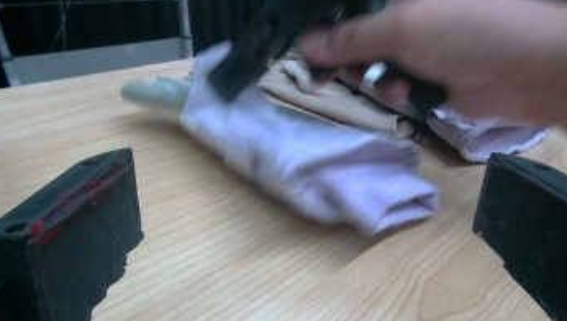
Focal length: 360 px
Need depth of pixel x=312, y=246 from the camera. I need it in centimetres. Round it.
About 19 cm.
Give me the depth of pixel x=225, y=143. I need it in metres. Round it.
About 0.24 m.
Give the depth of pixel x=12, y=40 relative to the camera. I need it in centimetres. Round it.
About 141 cm.
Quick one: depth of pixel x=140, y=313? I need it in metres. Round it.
About 0.15 m.
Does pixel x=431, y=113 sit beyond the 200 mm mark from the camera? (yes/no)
Yes.
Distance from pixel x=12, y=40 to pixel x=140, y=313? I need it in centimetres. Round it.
About 174 cm.
